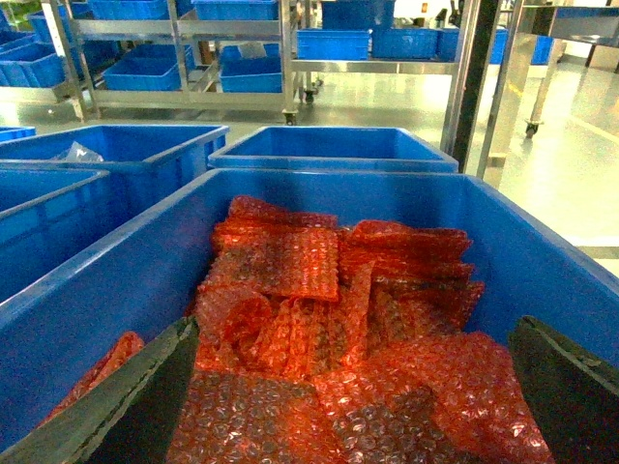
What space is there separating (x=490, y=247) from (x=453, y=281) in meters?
0.054

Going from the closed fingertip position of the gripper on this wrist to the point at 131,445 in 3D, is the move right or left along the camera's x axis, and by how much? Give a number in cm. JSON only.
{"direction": "left", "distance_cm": 4.2}

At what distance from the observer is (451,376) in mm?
246

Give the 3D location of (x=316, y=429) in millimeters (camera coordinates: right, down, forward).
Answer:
(1, 109, 222)

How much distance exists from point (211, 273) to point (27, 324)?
8.26 inches

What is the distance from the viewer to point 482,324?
1.338 ft

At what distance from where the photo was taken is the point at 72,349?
9.23 inches

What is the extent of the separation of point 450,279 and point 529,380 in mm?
350

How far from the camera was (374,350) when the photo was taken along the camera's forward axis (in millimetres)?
309

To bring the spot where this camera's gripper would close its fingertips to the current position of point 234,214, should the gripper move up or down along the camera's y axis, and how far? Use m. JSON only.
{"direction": "up", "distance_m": 0.056}

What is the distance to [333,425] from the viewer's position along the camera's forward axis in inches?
8.82

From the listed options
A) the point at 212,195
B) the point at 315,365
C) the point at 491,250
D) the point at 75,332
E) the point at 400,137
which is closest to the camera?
the point at 75,332

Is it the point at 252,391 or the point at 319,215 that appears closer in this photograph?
the point at 252,391

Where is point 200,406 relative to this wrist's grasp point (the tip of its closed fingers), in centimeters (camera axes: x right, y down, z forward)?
(-7.5, 7.3, 12.3)

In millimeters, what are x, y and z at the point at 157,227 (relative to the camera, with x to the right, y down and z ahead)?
(-140, -12, 343)

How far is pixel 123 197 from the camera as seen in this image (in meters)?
0.564

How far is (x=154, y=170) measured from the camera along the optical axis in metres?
0.575

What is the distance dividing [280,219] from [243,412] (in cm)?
29.3

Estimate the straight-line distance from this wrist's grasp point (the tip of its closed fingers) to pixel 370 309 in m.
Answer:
0.281

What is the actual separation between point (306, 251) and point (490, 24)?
1.812 ft

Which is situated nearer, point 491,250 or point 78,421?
point 78,421

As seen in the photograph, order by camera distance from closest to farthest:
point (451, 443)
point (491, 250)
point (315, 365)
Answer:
1. point (451, 443)
2. point (315, 365)
3. point (491, 250)

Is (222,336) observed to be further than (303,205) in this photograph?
No

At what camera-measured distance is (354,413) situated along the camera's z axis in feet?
0.752

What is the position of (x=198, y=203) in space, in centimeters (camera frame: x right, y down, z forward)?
(-13.0, -4.2, 43.3)

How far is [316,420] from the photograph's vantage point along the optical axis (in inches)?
8.93
